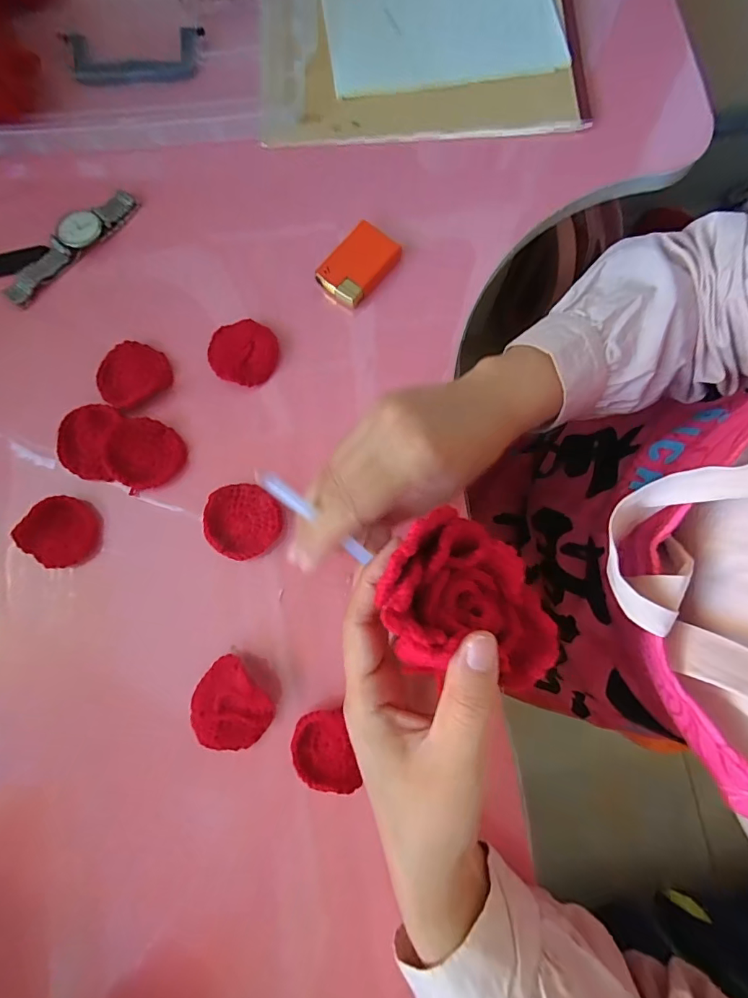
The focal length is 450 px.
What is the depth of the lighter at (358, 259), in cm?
32.7
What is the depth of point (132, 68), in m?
0.358
